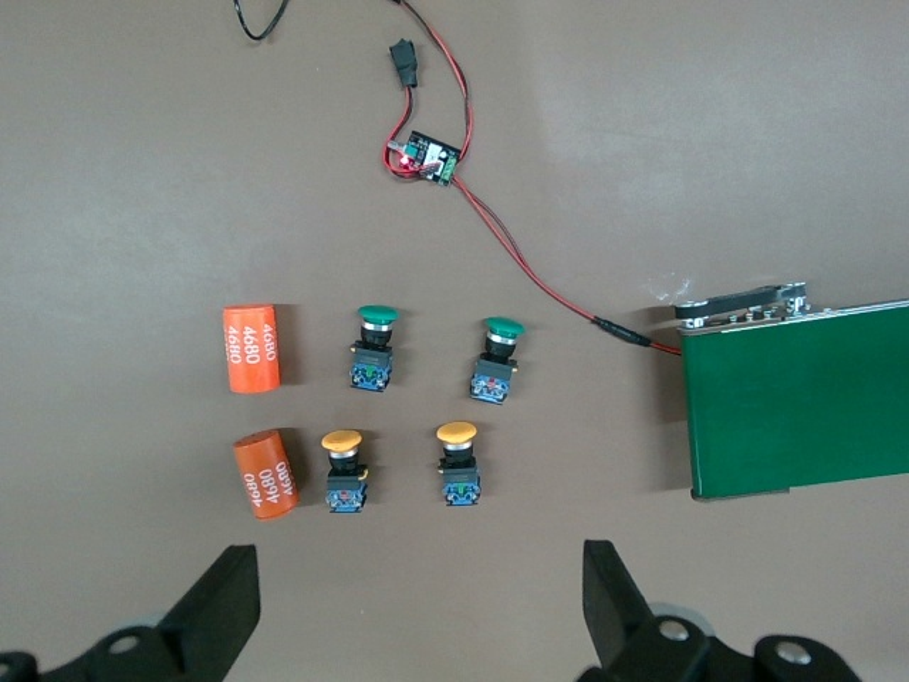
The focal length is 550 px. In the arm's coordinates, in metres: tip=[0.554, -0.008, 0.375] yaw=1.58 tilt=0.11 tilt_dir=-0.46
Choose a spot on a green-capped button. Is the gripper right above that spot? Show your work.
Green-capped button: pixel (503, 327)
Spot straight below the gripper: (468, 335)
Gap right in the image ≈ 0.033 m
Gap up in the image ≈ 0.013 m
Image right, in the arm's axes = (cos(yaw), sin(yaw)) = (cos(1.58), sin(1.58)) = (-0.009, 1.000)
Image up, in the arm's axes = (-sin(yaw), cos(yaw)) = (-1.000, -0.009)
Move = gap right × image right + gap up × image up = 0.033 × (-0.009, 1.000) + 0.013 × (-1.000, -0.009) = (-0.013, 0.033) m
New position = tip + move = (0.554, -0.008) + (-0.013, 0.033) = (0.541, 0.025) m
Distance to move = √((-0.013)² + 0.033²) = 0.035 m
Lined up (within 0.02 m)? 0.035 ≥ 0.02, so no
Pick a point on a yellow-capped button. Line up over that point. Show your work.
Yellow-capped button: pixel (456, 432)
Spot straight below the gripper: (468, 335)
Gap right in the image ≈ -0.013 m
Gap up in the image ≈ -0.090 m
Image right, in the arm's axes = (cos(yaw), sin(yaw)) = (cos(1.58), sin(1.58)) = (-0.009, 1.000)
Image up, in the arm's axes = (-sin(yaw), cos(yaw)) = (-1.000, -0.009)
Move = gap right × image right + gap up × image up = -0.013 × (-0.009, 1.000) + (-0.090) × (-1.000, -0.009) = (0.090, -0.012) m
New position = tip + move = (0.554, -0.008) + (0.090, -0.012) = (0.644, -0.020) m
Distance to move = √(0.090² + (-0.012)²) = 0.091 m
Lined up before moving (within 0.02 m)? 0.091 ≥ 0.02, so no
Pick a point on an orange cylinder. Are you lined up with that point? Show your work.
Orange cylinder: pixel (270, 483)
Spot straight below the gripper: (468, 335)
Gap right in the image ≈ -0.195 m
Gap up in the image ≈ -0.136 m
Image right, in the arm's axes = (cos(yaw), sin(yaw)) = (cos(1.58), sin(1.58)) = (-0.009, 1.000)
Image up, in the arm's axes = (-sin(yaw), cos(yaw)) = (-1.000, -0.009)
Move = gap right × image right + gap up × image up = -0.195 × (-0.009, 1.000) + (-0.136) × (-1.000, -0.009) = (0.138, -0.194) m
New position = tip + move = (0.554, -0.008) + (0.138, -0.194) = (0.692, -0.202) m
Distance to move = √(0.138² + (-0.194)²) = 0.238 m
Lined up (within 0.02 m)? 0.238 ≥ 0.02, so no
